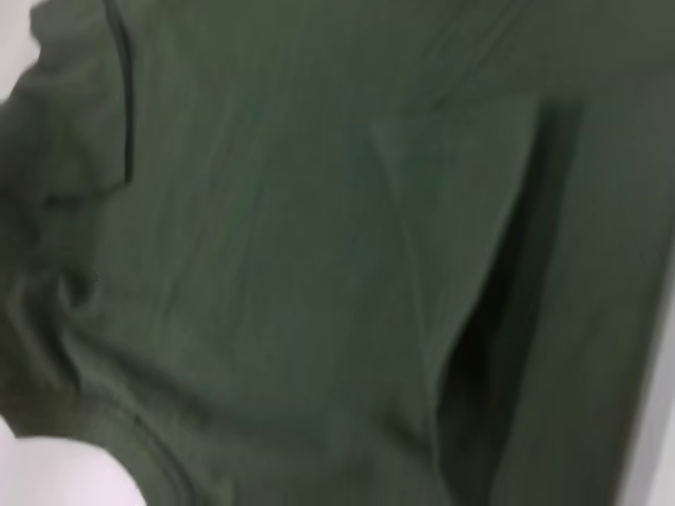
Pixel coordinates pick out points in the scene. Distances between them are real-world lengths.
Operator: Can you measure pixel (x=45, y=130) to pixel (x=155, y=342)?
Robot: 212 millimeters
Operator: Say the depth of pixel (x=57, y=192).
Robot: 448 millimeters
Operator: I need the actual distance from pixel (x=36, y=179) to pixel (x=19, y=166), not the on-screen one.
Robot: 26 millimeters
